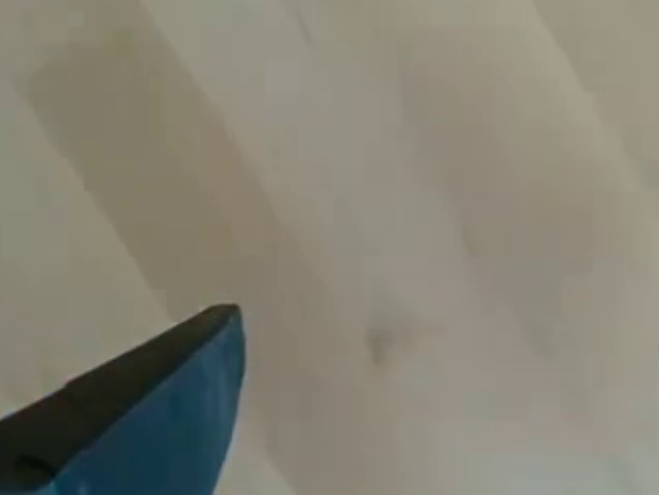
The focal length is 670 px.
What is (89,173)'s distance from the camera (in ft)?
0.70

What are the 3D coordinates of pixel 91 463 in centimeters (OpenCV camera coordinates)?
(-2.3, 2.1, 6.7)

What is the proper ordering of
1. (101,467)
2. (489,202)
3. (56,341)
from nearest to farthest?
(101,467) → (489,202) → (56,341)

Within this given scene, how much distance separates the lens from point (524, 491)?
0.668ft

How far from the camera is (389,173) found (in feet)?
0.64

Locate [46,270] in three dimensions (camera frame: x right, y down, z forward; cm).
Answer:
(-9.1, 0.7, 22.4)

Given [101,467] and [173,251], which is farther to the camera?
[173,251]

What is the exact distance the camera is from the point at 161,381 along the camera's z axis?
8.1 cm

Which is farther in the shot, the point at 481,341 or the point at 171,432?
the point at 481,341

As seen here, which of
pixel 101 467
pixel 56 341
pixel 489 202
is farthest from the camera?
pixel 56 341

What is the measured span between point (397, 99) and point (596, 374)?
0.10 meters

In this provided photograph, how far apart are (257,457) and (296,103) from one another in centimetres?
11.4

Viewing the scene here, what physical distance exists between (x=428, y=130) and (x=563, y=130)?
38 mm

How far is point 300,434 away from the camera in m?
0.22

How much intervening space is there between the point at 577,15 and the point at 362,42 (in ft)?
0.20

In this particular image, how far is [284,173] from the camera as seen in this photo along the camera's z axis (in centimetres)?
20.0

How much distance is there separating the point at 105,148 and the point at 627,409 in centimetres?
17.8

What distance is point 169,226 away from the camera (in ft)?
0.69

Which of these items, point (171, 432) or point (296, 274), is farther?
point (296, 274)

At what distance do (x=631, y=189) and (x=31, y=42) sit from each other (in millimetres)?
185

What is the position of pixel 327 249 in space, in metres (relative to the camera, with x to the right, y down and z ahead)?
(0.000, 0.000, 0.202)

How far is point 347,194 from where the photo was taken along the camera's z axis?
7.77 inches

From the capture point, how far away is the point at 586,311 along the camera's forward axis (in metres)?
0.19
